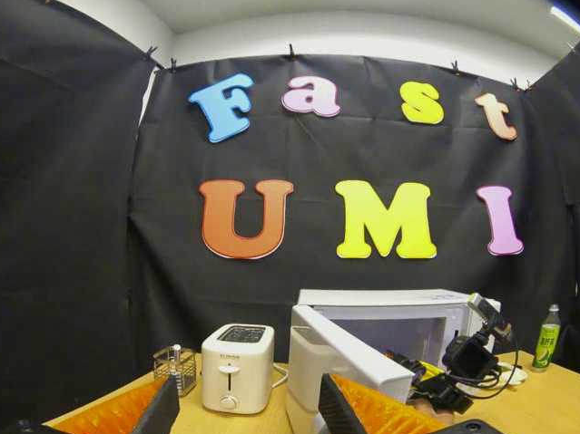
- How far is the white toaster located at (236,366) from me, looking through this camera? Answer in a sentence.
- I'd estimate 40.7 cm.
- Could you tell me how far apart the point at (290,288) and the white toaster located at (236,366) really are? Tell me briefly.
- 46.2 cm or so.
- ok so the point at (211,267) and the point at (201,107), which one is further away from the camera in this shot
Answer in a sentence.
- The point at (201,107) is more distant.
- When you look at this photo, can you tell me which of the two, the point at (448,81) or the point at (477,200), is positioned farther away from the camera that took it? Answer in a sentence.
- That's the point at (448,81).
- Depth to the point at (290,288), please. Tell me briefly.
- Close to 86.0 cm.
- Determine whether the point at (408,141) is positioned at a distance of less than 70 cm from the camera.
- nope
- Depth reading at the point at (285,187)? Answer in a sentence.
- Its depth is about 95.2 cm.
